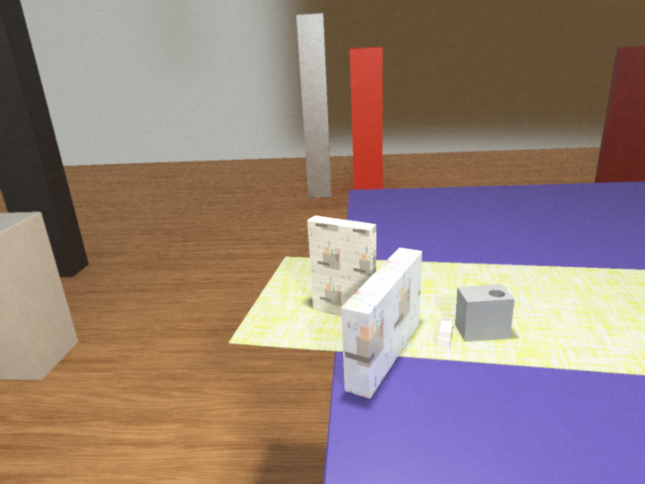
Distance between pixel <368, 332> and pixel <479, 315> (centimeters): 19.3
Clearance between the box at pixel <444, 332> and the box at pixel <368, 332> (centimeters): 3.1
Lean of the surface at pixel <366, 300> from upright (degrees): 90
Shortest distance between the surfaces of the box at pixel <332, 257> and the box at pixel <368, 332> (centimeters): 3.0
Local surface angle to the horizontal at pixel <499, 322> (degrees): 90
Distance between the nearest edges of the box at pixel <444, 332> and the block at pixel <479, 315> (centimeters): 0.4
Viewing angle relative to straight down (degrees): 68
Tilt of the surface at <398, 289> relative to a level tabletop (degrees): 90
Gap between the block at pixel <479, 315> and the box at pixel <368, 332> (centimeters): 4.9
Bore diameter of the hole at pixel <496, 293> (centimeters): 2.1
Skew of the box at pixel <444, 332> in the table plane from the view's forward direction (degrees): 20
